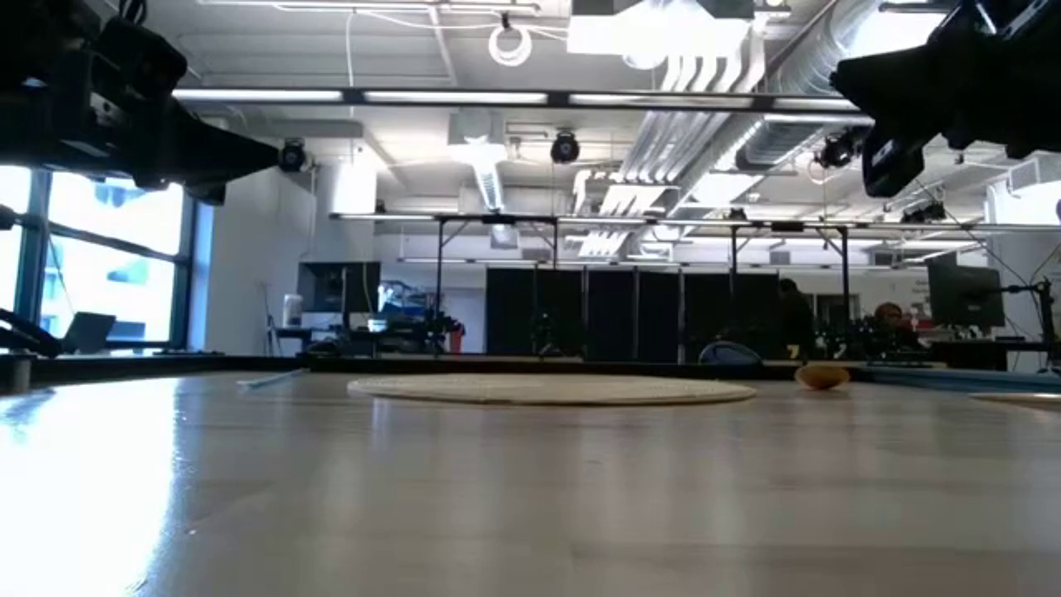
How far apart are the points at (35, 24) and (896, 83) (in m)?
0.60
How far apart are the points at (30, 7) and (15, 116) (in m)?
0.08
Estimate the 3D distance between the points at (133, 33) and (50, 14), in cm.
6.8
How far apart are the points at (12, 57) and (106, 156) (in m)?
0.14
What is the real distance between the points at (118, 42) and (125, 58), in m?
0.01
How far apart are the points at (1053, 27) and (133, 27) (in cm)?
57.5
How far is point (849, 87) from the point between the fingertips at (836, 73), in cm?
1.3
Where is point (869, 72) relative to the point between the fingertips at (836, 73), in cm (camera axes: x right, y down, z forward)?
1.5, 0.4, -1.3
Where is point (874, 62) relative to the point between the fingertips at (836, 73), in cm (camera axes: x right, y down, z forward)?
2.0, -0.3, -1.1
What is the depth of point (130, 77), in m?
0.39
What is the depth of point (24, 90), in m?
0.38
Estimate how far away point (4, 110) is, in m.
0.37
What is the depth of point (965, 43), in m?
0.35
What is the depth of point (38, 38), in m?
0.38
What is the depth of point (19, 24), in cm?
37.7
